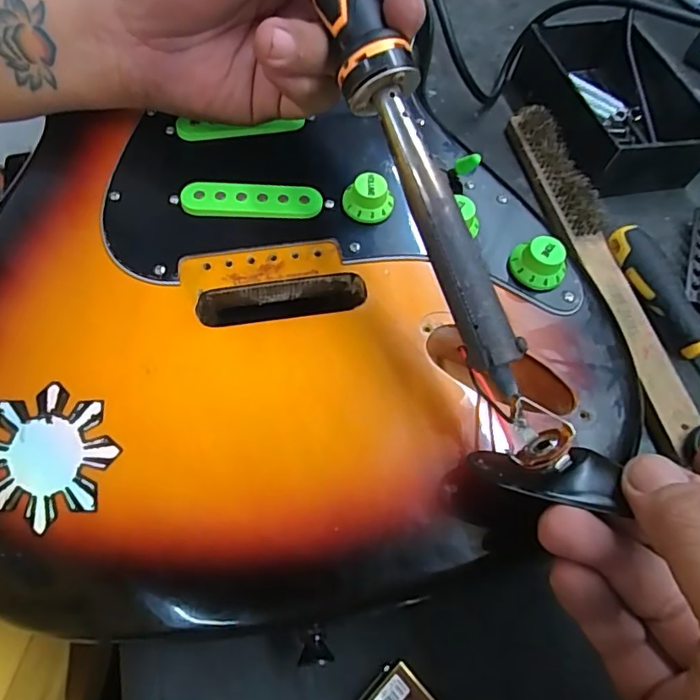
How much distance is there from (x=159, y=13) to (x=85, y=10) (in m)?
0.04

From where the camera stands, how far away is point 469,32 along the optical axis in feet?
1.39

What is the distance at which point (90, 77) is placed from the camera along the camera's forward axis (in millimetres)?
243

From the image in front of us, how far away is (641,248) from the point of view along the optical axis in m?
0.31

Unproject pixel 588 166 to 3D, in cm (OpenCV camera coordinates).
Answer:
(14.4, -11.3, 33.2)

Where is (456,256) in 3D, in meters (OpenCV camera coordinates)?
(0.037, -0.034, 0.192)

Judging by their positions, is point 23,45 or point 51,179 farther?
point 51,179

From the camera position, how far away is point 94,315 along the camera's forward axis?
231 mm

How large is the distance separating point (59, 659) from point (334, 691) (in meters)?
0.15

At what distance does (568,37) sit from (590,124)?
0.09 m

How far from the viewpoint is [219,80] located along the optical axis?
9.32 inches

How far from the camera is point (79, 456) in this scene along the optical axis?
0.20 m

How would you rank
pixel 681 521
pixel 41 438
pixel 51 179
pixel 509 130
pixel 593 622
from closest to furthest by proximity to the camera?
pixel 681 521, pixel 593 622, pixel 41 438, pixel 51 179, pixel 509 130

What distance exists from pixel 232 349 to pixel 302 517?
0.07 meters

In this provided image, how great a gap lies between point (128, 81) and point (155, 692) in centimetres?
26.2

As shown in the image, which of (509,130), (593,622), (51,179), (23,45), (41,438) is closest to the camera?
(593,622)

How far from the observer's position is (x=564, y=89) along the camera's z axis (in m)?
0.35

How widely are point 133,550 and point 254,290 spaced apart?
0.12m

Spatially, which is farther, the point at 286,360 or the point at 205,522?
the point at 286,360

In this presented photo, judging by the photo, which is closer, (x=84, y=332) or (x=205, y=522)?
(x=205, y=522)

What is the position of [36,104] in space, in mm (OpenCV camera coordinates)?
(-166, -131, 262)

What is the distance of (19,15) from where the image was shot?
0.748 feet

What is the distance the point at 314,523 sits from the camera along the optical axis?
204 millimetres
